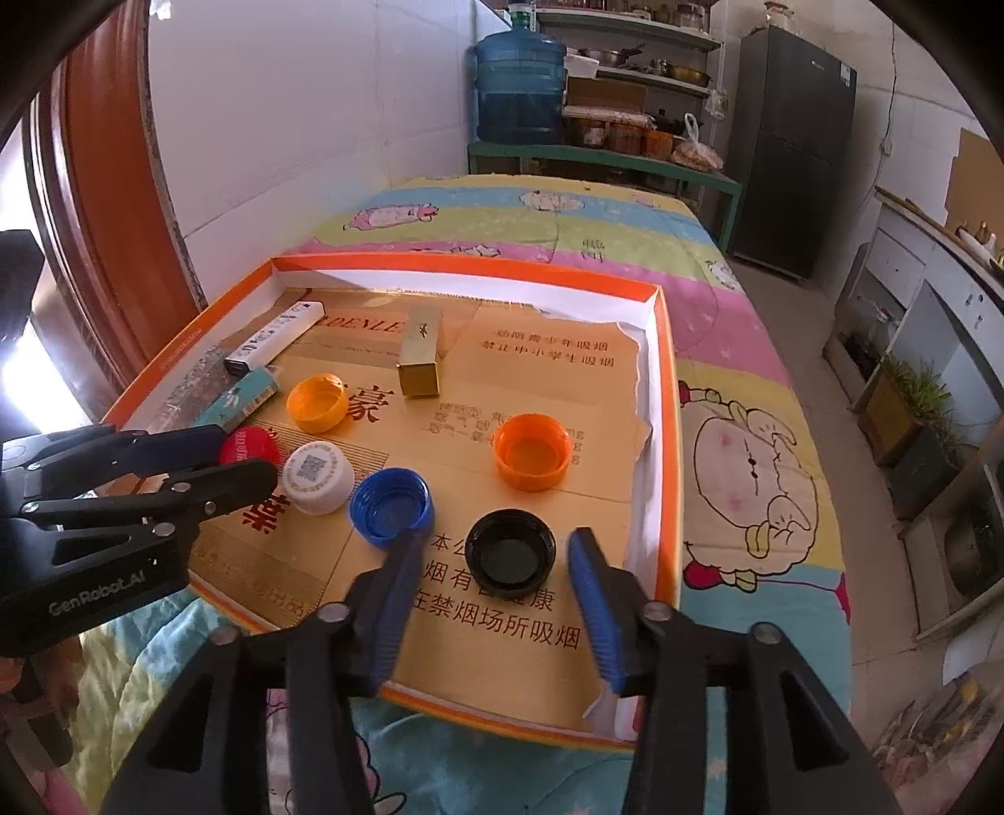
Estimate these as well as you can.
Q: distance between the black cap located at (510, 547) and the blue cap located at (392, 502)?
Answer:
4.8 cm
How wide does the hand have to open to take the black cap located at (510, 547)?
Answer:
3.1 cm
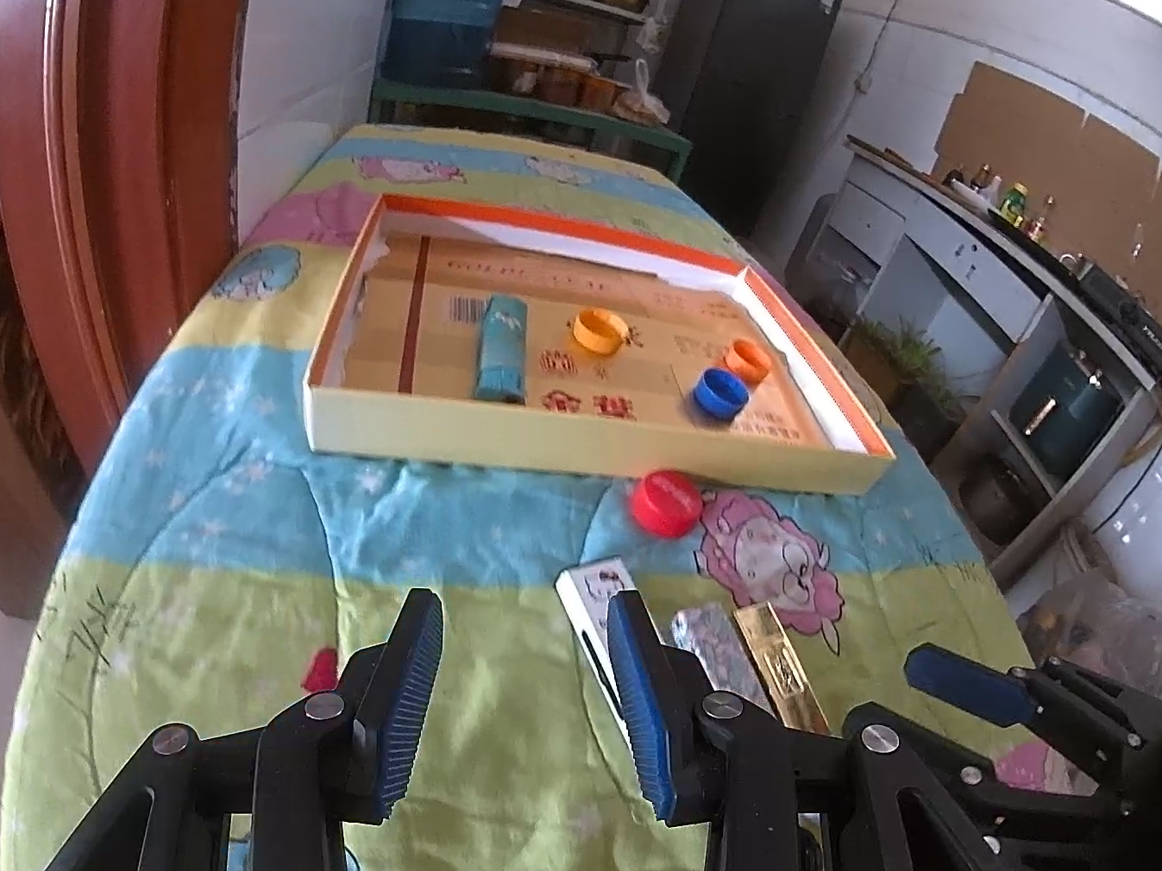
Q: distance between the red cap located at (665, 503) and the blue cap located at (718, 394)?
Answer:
11.2 cm
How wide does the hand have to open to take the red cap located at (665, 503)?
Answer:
3.0 cm
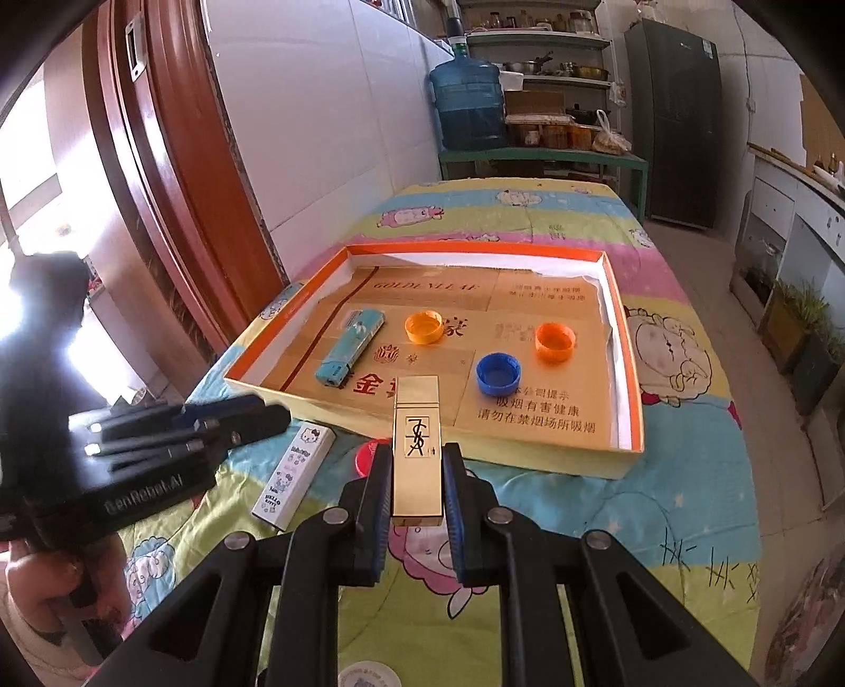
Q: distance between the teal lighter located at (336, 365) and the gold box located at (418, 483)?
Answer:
16.3 cm
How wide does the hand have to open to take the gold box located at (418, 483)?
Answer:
1.7 cm
